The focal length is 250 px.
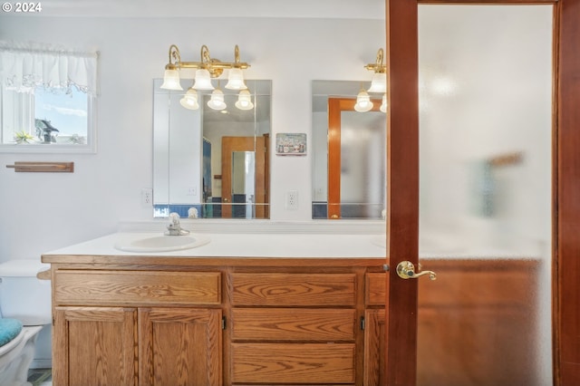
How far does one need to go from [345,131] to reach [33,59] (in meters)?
2.21

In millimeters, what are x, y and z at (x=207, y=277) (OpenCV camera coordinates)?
(-405, 419, 1240)

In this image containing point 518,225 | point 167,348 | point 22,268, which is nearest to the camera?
point 518,225

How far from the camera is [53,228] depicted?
71.1 inches

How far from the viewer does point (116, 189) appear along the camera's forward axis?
5.98ft

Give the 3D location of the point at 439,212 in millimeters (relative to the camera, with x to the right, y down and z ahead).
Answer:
(578, 76, 974)

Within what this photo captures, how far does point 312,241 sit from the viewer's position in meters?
1.60

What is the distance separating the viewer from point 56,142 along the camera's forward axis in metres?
1.82

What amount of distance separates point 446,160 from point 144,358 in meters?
1.64

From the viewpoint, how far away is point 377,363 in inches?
48.4

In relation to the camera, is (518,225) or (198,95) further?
(198,95)

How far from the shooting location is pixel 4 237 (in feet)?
5.88

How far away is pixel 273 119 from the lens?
1812 millimetres

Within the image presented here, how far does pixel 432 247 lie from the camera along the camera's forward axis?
983mm

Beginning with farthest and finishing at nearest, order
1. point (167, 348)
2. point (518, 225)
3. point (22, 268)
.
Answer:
point (22, 268) > point (167, 348) > point (518, 225)

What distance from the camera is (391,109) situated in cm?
93

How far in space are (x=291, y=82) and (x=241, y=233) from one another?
45.0 inches

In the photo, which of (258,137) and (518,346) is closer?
(518,346)

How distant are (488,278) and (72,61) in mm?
2729

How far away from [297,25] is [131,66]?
4.02 ft

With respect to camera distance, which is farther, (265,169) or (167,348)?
(265,169)

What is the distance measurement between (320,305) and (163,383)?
34.0 inches

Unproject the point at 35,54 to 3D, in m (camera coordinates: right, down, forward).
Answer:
(-1.74, -0.95, 1.72)
